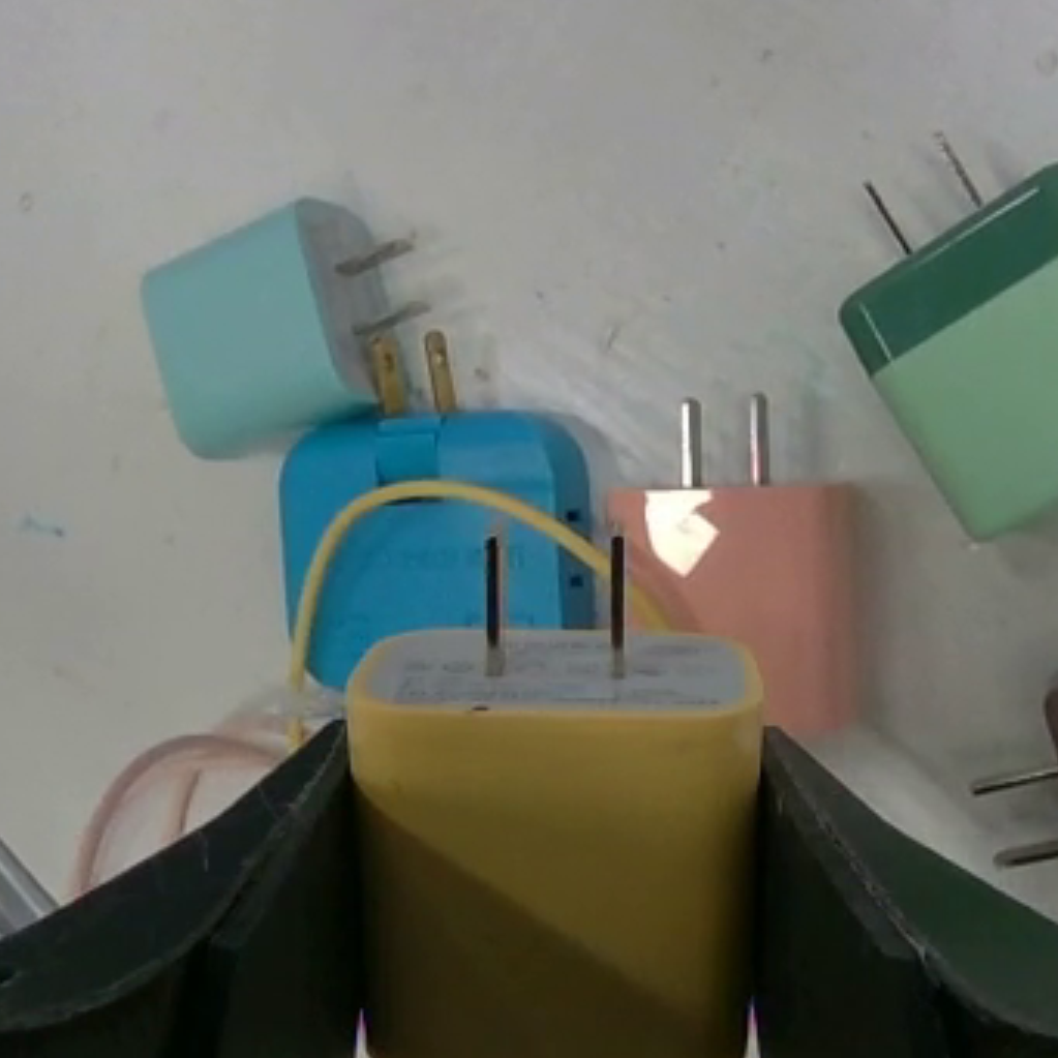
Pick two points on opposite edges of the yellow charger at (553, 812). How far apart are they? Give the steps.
True size ≈ 3.9 cm
Edges: (361, 808), (752, 818)
Size in the image = √((752 - 361)² + (818 - 808)²) = 391 px
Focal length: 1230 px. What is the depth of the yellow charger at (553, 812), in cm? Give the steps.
Depth = focal length × true size / size in the image = 1230 × 3.9 / 391 = 12.3 cm
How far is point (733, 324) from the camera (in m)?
0.225
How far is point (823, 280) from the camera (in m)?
0.218
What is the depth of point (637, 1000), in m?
0.123
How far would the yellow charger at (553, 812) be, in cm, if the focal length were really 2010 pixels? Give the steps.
Depth = focal length × true size / size in the image = 2010 × 3.9 / 391 = 20.0 cm
